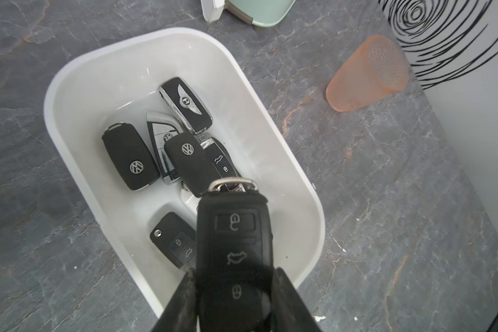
the black key at <184, 102> span across ... 3 cm
the car key at <129, 154> depth ... 20 cm
the car key at <129, 154> actual length ... 7 cm
